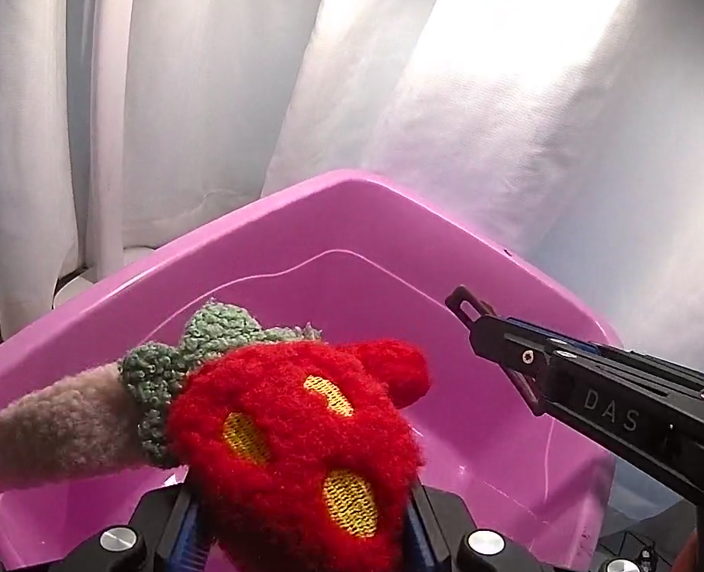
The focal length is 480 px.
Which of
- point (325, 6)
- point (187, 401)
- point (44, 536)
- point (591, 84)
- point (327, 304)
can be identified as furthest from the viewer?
point (327, 304)

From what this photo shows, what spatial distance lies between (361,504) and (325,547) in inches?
0.49

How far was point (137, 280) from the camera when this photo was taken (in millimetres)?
213

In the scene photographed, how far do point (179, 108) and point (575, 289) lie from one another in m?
0.361

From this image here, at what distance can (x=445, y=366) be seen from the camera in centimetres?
38.3

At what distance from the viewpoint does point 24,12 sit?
192mm

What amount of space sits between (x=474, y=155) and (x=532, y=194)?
0.047m

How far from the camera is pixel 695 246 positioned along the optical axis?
0.267 m

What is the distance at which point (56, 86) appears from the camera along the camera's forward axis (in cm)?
26.1

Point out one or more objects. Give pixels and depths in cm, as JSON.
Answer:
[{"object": "knitted hair clip", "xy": [294, 472], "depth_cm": 8.8}]

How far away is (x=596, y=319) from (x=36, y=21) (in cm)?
40.9

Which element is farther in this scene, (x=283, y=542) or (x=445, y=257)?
(x=445, y=257)

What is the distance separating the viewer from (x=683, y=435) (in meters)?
0.088

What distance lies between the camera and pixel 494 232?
1.095 feet

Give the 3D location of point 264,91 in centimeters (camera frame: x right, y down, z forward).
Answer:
(-7.9, -18.8, 42.3)

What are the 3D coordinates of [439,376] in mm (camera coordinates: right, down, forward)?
(74, 74, 389)

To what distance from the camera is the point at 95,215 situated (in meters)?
0.364

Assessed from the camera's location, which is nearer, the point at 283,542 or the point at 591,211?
the point at 283,542
